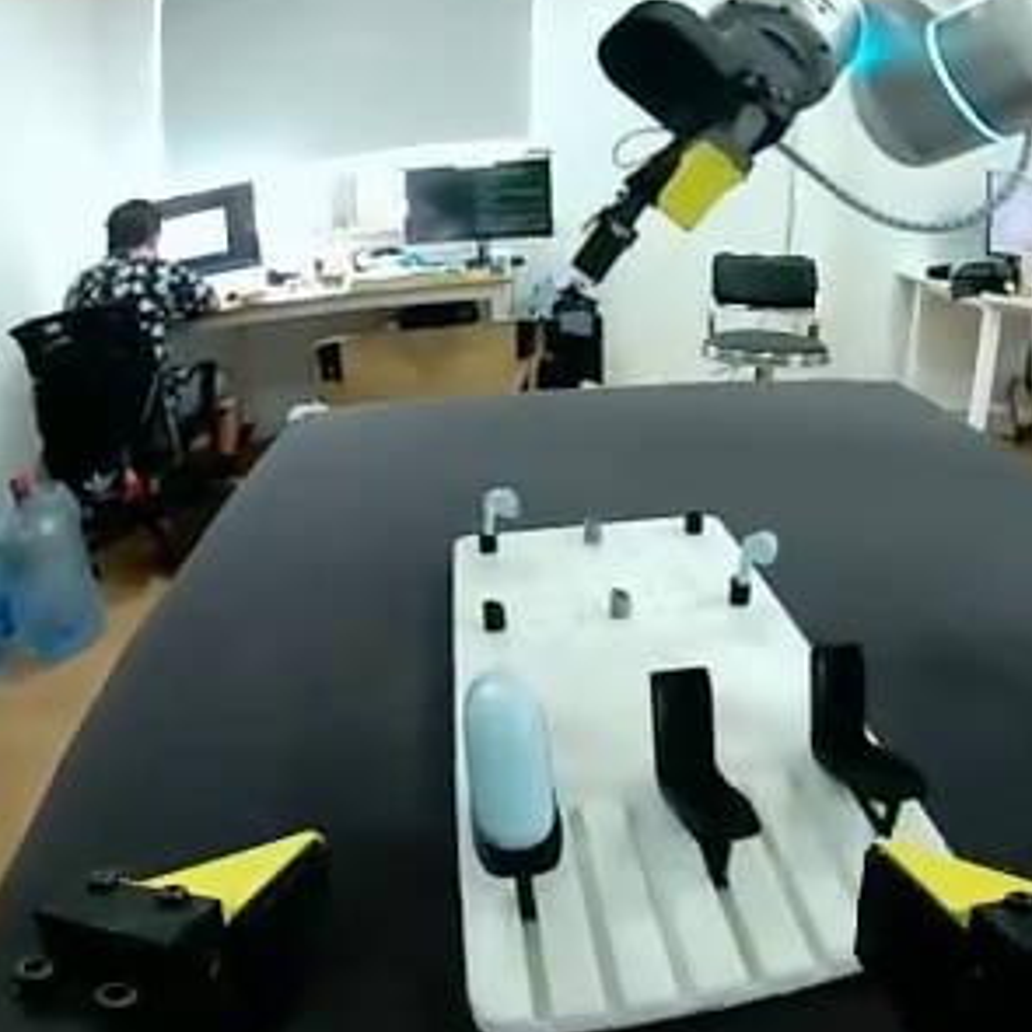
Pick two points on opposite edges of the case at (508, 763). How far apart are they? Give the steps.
True size ≈ 6.1 cm
Endpoints: (499, 668), (520, 881)
Size in pixels = √((520 − 499)² + (881 − 668)²) = 214 px
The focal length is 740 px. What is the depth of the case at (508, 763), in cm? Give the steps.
Depth = focal length × true size ÷ size in pixels = 740 × 6.1 ÷ 214 = 21.1 cm
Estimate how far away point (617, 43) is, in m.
0.336
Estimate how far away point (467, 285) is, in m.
2.131
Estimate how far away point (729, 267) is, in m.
2.072
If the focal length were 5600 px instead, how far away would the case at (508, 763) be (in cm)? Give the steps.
Depth = focal length × true size ÷ size in pixels = 5600 × 6.1 ÷ 214 = 159.6 cm
